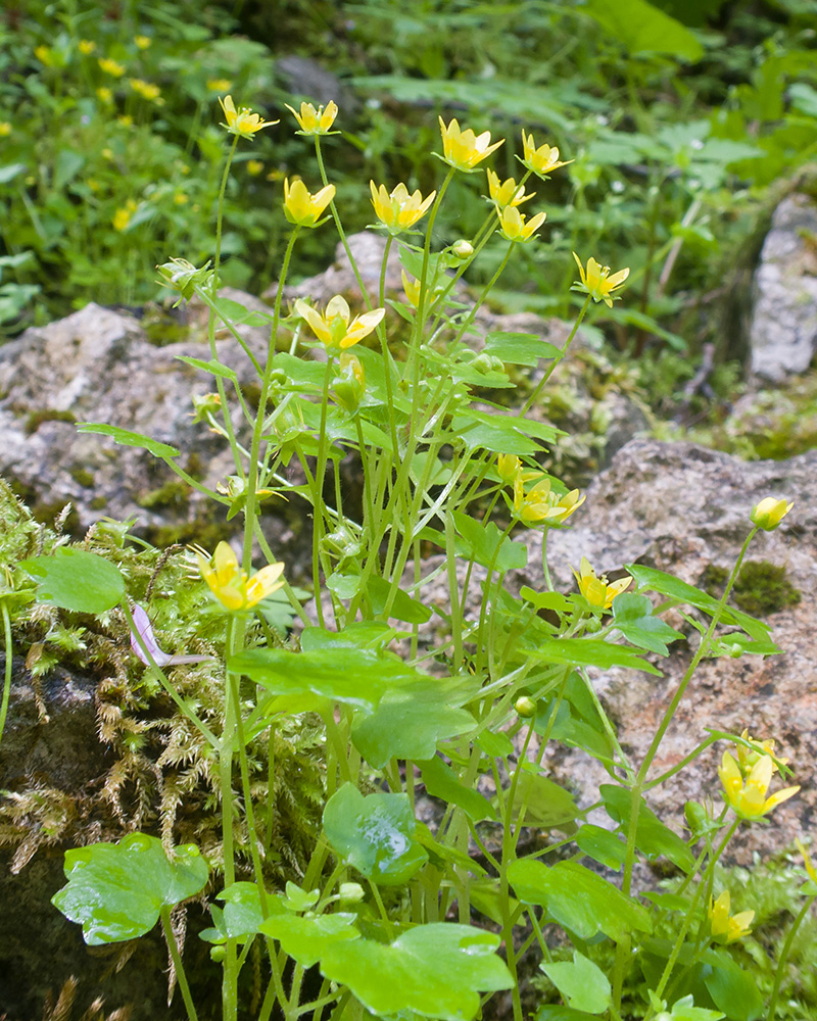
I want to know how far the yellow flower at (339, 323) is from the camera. 6.8 inches
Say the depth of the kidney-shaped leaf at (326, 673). 6.1 inches
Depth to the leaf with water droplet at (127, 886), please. 6.9 inches
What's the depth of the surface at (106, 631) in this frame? 9.4 inches
